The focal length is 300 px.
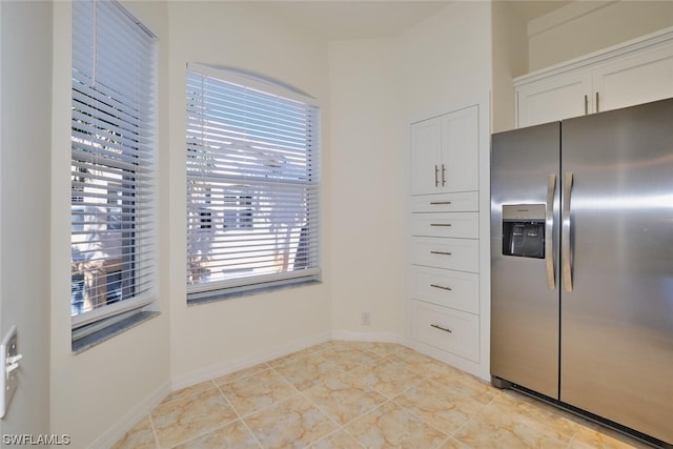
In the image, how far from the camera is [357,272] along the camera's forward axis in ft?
9.72

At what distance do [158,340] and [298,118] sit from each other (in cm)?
208

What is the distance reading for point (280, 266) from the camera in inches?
106

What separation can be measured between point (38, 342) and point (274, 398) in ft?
4.35

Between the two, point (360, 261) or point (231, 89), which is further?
point (360, 261)

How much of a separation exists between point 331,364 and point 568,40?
3305mm

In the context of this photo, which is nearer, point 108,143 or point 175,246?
point 108,143

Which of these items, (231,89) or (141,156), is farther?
(231,89)

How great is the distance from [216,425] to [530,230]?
2259 mm

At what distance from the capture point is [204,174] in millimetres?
2256

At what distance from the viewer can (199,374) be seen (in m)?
2.18

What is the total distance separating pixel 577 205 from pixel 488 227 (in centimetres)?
56

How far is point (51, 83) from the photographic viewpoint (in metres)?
1.28

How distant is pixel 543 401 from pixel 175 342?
8.09ft

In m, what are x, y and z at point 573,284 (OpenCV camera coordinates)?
(1.39, 0.35, 1.76)

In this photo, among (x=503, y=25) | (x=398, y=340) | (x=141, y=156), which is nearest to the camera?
(x=141, y=156)

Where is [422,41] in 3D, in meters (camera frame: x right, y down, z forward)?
(0.76, -1.63, 2.68)

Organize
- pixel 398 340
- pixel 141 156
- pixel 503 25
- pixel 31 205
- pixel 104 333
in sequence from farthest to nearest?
pixel 398 340, pixel 503 25, pixel 141 156, pixel 104 333, pixel 31 205

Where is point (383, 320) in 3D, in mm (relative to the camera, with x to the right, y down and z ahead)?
(455, 930, 2928)

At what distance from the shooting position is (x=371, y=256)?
2945 mm

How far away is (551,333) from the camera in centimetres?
185

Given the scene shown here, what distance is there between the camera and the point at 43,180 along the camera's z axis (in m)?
1.21

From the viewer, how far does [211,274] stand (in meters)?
2.31
